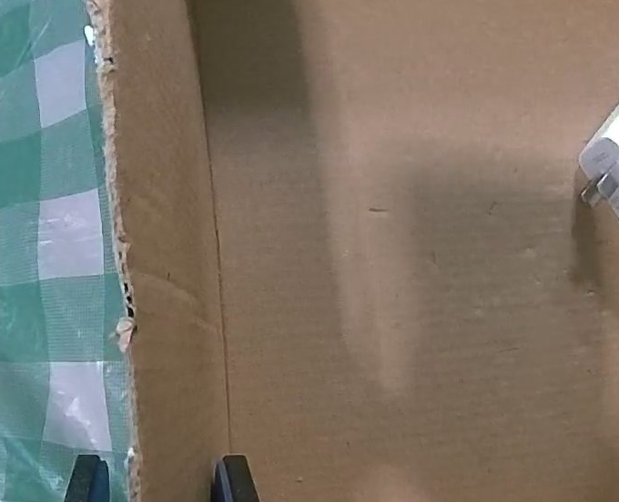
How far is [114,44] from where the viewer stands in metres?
0.08

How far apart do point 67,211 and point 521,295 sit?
183 mm

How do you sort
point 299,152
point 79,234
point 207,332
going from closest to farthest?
point 207,332
point 299,152
point 79,234

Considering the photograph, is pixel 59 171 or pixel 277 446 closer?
pixel 277 446

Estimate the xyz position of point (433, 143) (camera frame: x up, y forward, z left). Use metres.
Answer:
(0.040, 0.202, -0.047)

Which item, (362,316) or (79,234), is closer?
(362,316)

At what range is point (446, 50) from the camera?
211mm

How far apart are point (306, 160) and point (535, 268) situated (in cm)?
9.3

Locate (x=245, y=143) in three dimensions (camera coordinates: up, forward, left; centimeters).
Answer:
(3.8, 19.5, 2.1)

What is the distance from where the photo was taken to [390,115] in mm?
202

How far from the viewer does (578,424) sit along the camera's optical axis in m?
0.19

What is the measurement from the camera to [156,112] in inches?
4.18

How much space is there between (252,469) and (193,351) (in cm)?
7.3

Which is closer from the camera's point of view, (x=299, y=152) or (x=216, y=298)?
(x=216, y=298)

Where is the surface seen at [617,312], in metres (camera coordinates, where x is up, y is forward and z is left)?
(-0.019, 0.197, -0.125)

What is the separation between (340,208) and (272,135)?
3.5cm

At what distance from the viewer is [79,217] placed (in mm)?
218

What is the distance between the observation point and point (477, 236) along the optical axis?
0.20 metres

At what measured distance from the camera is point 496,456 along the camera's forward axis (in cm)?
18.4

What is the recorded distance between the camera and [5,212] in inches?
8.76

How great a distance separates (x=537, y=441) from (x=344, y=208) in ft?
0.36

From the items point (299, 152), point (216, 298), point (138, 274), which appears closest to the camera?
point (138, 274)

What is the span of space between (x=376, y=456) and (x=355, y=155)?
0.10m
